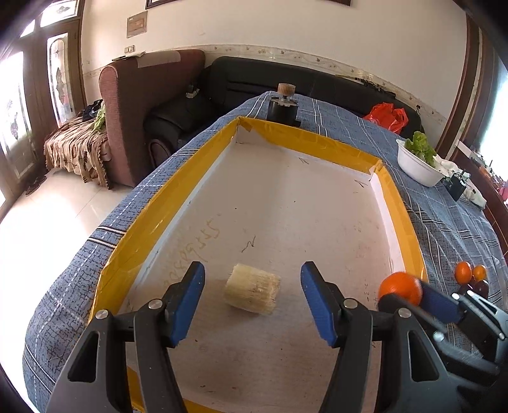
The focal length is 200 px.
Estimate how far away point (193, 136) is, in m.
1.073
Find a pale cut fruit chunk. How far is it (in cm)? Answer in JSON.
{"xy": [252, 289], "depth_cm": 11.0}
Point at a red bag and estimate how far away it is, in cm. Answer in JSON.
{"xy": [387, 116], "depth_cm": 80.4}
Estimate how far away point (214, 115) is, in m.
1.289
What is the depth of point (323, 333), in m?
0.070
